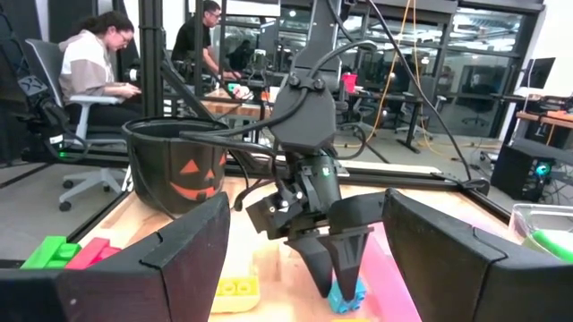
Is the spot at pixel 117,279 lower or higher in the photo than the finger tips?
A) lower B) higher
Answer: A)
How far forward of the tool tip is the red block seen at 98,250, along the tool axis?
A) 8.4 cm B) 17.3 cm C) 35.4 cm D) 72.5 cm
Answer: B)
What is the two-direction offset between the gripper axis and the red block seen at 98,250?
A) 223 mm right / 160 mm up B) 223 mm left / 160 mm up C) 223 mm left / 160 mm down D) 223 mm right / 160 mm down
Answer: C)
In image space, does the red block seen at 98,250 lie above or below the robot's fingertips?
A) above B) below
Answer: B)
